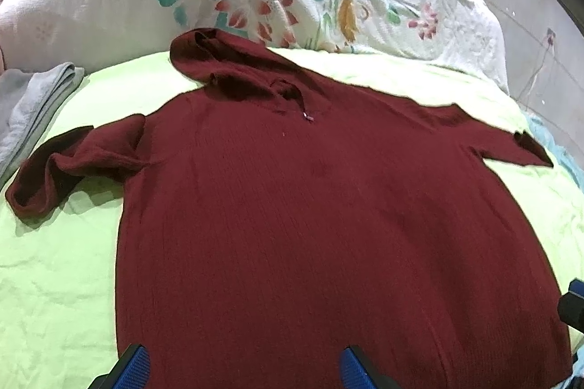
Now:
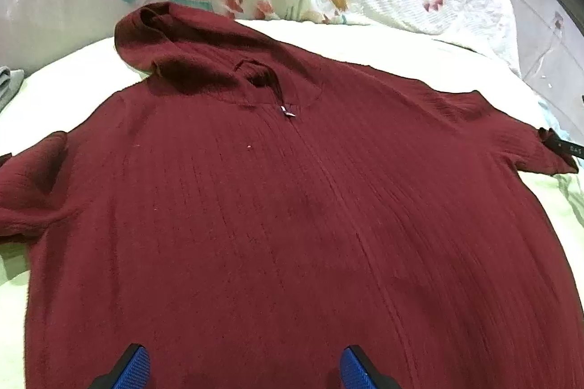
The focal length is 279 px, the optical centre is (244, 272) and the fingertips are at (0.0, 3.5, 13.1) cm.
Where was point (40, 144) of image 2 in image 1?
[127, 118]
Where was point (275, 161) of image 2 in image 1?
[301, 151]
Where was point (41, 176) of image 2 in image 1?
[131, 138]
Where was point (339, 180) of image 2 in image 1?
[348, 167]
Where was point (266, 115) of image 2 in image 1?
[293, 118]
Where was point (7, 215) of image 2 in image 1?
[111, 154]
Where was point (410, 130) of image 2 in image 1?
[396, 131]
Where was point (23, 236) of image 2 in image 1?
[123, 170]
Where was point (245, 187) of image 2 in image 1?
[280, 168]
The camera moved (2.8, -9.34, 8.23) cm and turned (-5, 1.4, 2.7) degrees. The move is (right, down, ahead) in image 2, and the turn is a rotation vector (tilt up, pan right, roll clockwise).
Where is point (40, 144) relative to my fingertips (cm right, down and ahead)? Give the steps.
Same point in image 1: (127, 118)
Lens distortion: too large to triangulate
Depth ≈ 19.6 cm
Right of the camera ≈ -19.9 cm
Down from the camera ≈ -12.5 cm
From the fingertips = (right, down, depth) - fingertips = (-19.9, -12.5, 19.6) - (0.0, 3.5, 13.1) = (-19.9, -16.0, 6.5) cm
Between the fingers? no
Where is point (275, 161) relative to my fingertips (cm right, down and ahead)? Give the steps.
Same point in image 1: (301, 151)
Lens distortion: too large to triangulate
Depth ≈ 20.7 cm
Right of the camera ≈ 2.4 cm
Down from the camera ≈ -8.7 cm
From the fingertips = (right, down, depth) - fingertips = (2.4, -8.7, 20.7) - (0.0, 3.5, 13.1) = (2.4, -12.2, 7.6) cm
Between the fingers? no
